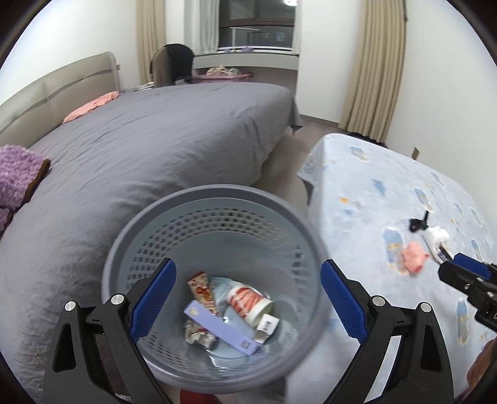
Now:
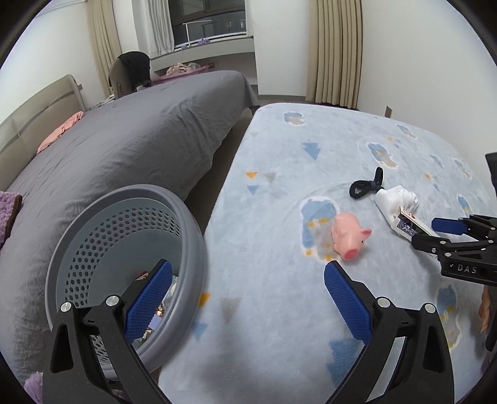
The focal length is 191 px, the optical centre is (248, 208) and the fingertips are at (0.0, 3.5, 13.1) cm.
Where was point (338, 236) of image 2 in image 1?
[410, 257]
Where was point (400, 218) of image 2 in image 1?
[440, 250]
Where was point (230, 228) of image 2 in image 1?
[342, 243]
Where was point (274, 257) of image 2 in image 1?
[373, 267]
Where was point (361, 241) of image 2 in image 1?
[424, 261]
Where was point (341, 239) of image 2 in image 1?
[413, 259]
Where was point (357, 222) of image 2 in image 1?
[421, 248]
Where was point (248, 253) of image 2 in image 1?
[357, 263]
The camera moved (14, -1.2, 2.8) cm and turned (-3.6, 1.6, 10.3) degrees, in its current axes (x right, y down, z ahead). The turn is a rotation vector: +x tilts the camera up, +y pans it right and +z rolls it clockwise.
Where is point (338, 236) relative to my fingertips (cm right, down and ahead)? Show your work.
In image 1: (410, 257)
Lens distortion: too large to triangulate
Estimated depth ~ 16.4 cm
Right of the camera ~ 8.4 cm
Down from the camera ~ 2.7 cm
Offset = (right, down, depth) - fingertips = (8.4, 2.7, 16.4) - (0.0, 3.5, 13.1) = (8.4, -0.8, 3.3) cm
If I closed now, would that point be between the fingertips? no
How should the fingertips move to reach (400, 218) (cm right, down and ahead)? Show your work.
In image 1: (440, 250)
Lens distortion: too large to triangulate
Estimated depth ~ 16.5 cm
Right of the camera ~ 17.1 cm
Down from the camera ~ 1.2 cm
Offset = (right, down, depth) - fingertips = (17.1, 1.2, 16.5) - (0.0, 3.5, 13.1) = (17.1, -2.3, 3.4) cm
If I closed now, would that point be between the fingertips? no
